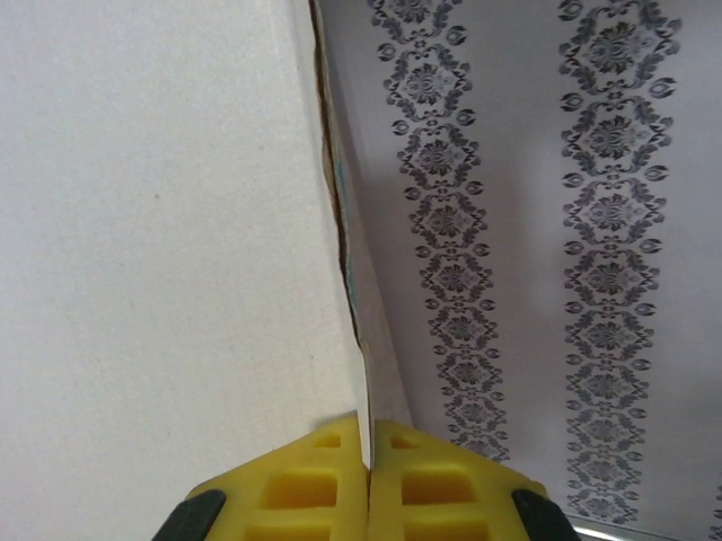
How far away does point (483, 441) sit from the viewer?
1.727 ft

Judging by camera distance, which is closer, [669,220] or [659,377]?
[669,220]

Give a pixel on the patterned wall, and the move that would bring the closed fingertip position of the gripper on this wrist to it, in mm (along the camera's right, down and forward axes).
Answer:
(542, 225), offset (151, -77, 279)

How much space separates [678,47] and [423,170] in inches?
7.52

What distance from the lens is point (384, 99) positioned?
369 millimetres

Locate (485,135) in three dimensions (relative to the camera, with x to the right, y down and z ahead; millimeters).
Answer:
(100, -112, 354)

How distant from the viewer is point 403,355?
0.505 m

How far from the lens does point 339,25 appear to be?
1.155 feet

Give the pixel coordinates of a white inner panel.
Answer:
[148, 225]

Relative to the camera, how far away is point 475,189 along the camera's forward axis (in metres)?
0.379

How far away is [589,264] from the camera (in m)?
0.373

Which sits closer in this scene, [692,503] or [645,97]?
[645,97]

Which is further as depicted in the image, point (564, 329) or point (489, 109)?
point (564, 329)

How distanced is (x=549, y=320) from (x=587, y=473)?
0.679ft

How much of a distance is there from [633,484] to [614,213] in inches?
12.30

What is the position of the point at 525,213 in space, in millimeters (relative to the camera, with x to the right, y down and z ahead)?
(138, -52, 373)

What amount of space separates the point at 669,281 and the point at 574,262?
0.236 feet

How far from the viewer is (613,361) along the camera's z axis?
16.10 inches

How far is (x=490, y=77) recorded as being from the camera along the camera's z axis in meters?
0.331
